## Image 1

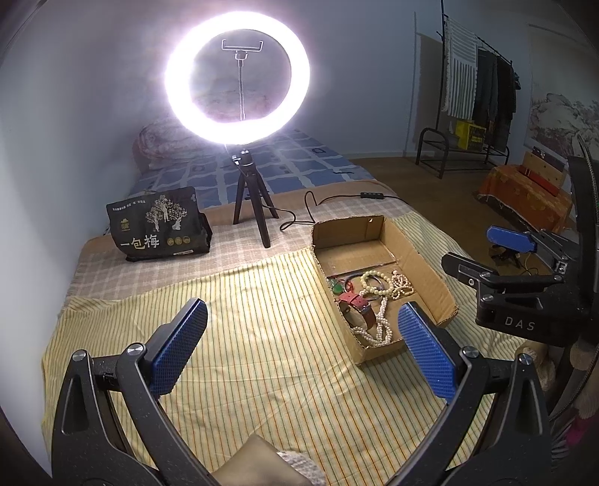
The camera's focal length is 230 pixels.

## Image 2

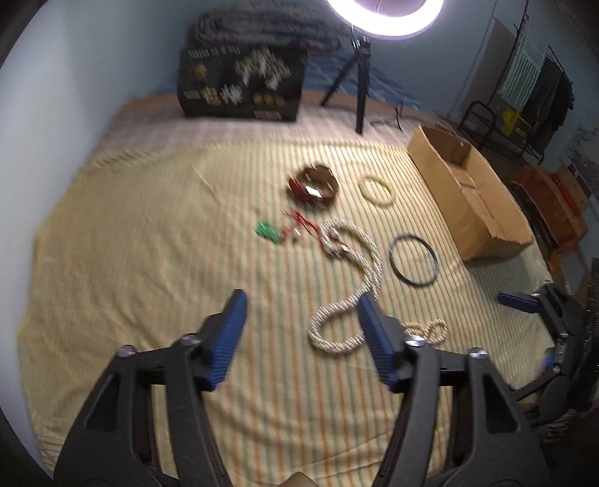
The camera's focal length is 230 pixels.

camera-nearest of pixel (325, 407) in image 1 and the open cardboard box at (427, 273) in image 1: pixel (325, 407) in image 1
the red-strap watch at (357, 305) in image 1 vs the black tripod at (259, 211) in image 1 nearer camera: red-strap watch
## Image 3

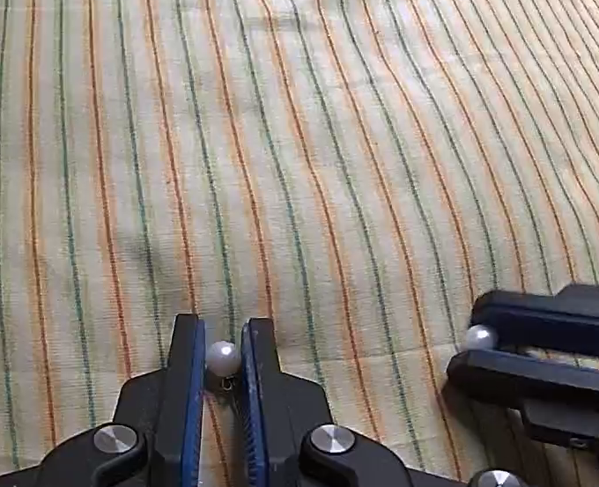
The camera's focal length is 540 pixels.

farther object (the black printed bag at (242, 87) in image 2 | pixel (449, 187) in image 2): black printed bag at (242, 87) in image 2
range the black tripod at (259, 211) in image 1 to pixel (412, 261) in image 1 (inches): 12.5
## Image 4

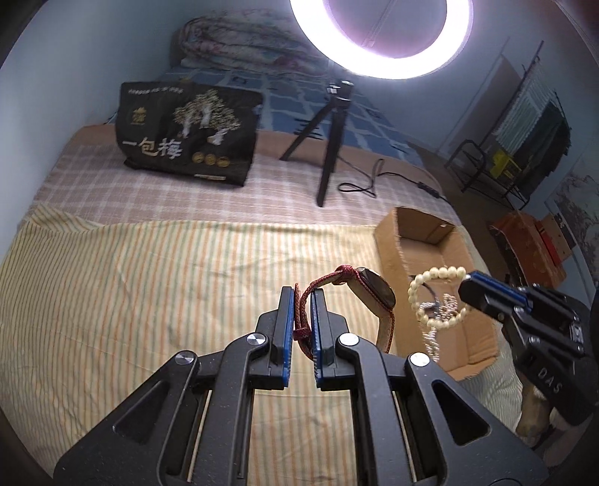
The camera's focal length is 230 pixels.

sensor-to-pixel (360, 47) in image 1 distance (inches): 52.3
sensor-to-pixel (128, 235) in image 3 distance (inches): 5.0
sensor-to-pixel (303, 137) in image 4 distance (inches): 14.9
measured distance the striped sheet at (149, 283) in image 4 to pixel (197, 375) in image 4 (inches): 8.0
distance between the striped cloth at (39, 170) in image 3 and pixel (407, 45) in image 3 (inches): 4.9
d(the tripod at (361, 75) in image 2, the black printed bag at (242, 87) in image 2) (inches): 8.9
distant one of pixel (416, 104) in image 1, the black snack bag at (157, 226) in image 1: pixel (416, 104) in image 1
